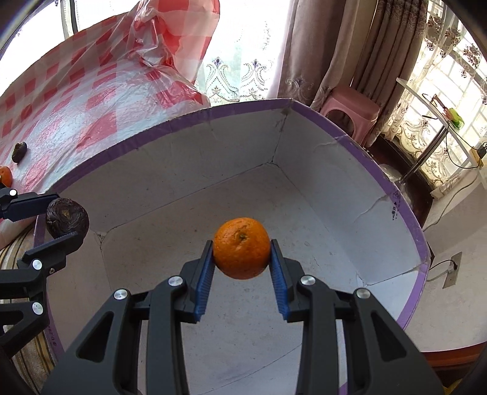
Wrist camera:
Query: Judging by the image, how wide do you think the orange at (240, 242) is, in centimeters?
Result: 3.3 centimetres
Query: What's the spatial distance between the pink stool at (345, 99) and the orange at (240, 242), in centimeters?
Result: 98.2 centimetres
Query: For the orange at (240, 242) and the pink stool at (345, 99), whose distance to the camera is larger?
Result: the pink stool
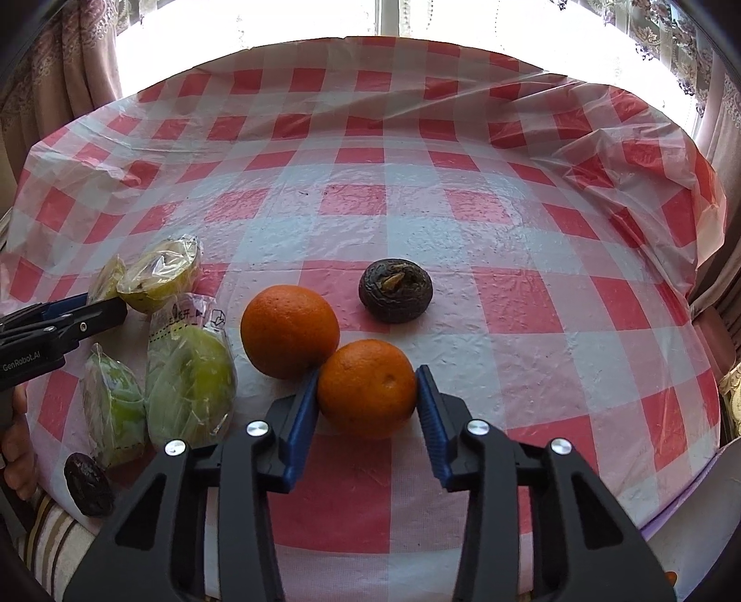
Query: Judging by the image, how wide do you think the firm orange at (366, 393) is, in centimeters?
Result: 3.8 centimetres
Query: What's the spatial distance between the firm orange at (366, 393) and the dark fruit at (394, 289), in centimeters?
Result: 6.3 centimetres
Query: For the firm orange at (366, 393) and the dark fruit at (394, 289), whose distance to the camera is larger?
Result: the dark fruit
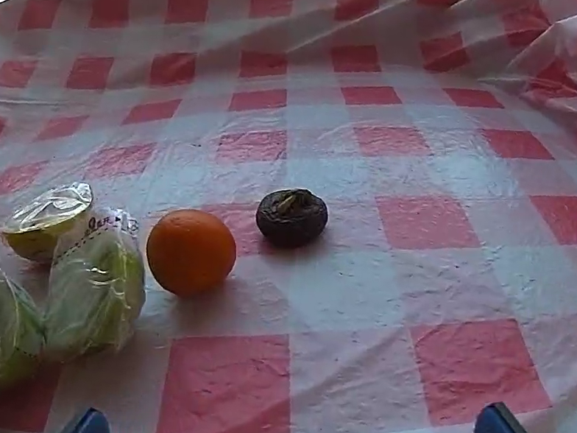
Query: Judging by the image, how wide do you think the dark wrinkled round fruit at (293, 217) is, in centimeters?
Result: 4.0 centimetres
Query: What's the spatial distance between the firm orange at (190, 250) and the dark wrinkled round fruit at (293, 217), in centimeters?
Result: 6.5 centimetres
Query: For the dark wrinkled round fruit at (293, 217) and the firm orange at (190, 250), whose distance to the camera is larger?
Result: the dark wrinkled round fruit
